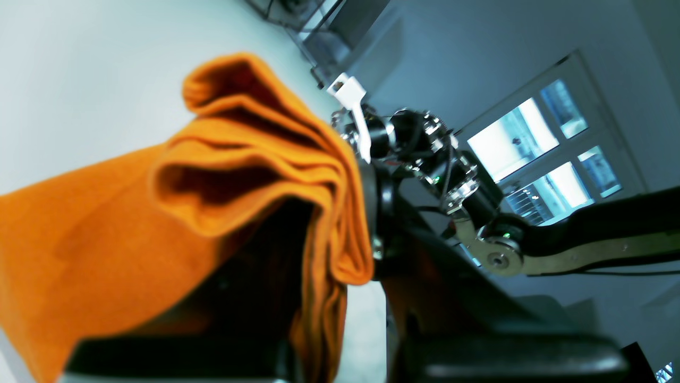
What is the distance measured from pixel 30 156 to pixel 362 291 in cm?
29.5

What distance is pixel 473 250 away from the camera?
41.3cm

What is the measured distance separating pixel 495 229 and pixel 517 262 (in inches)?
1.99

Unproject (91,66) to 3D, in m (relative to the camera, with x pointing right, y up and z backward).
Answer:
(-0.195, 0.098, -0.218)

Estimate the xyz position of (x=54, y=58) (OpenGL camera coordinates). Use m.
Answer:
(-0.201, 0.094, -0.195)

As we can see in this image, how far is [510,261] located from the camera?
387mm

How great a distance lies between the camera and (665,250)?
0.964ft

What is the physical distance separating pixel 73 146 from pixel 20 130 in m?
0.024

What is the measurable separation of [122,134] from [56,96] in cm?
4.1

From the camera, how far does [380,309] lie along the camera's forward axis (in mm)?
343

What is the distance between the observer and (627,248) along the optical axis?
1.027ft

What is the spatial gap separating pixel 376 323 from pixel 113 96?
322 mm

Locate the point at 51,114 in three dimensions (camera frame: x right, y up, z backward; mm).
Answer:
(-182, 50, -175)

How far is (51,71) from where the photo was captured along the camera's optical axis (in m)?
0.188

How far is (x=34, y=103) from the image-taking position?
169 mm

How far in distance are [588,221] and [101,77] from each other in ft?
1.658

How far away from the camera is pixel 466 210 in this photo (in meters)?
0.403

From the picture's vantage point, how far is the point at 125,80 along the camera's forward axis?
23.8 centimetres
